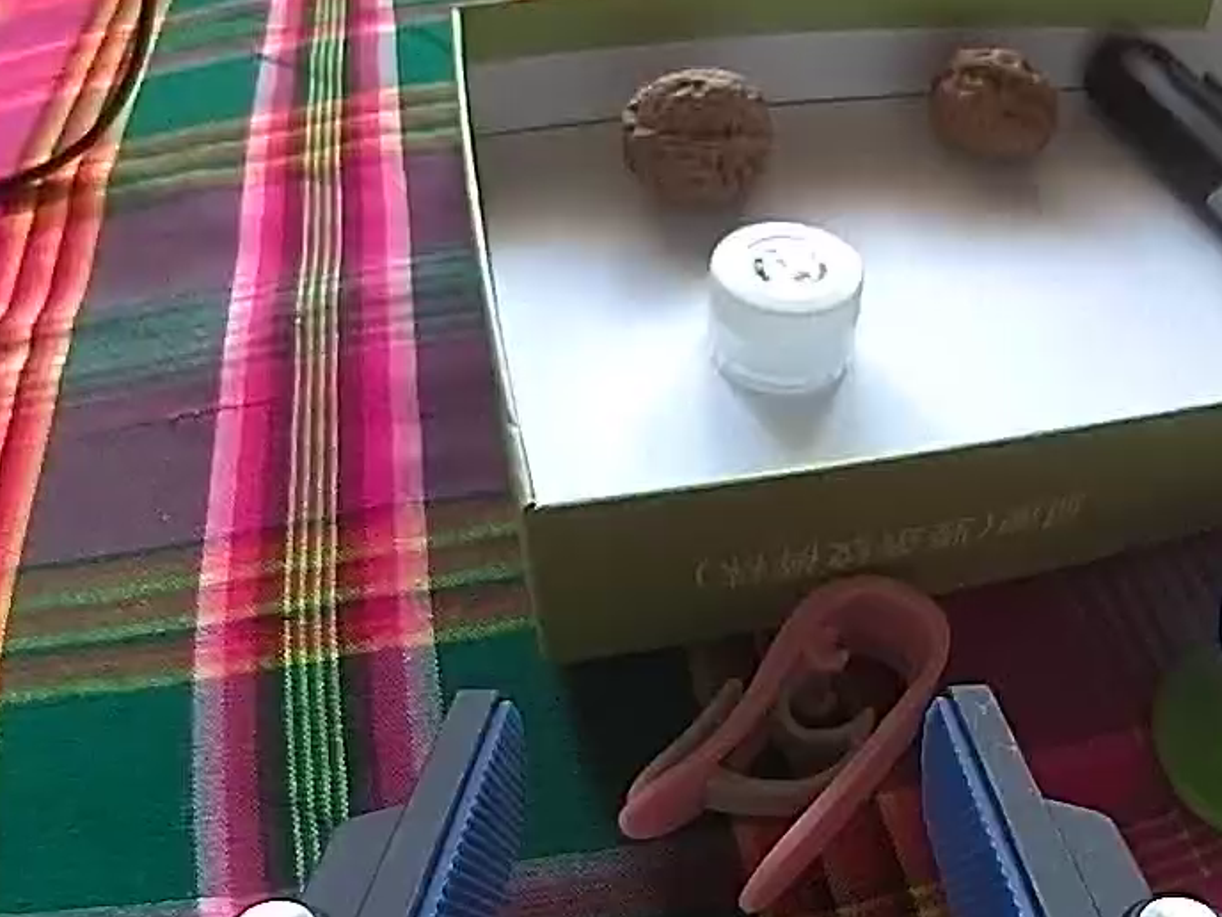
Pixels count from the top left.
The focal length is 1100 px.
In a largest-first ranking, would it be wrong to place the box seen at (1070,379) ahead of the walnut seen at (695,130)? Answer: no
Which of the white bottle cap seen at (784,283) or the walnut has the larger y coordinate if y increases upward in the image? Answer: the walnut
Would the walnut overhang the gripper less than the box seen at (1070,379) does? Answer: yes
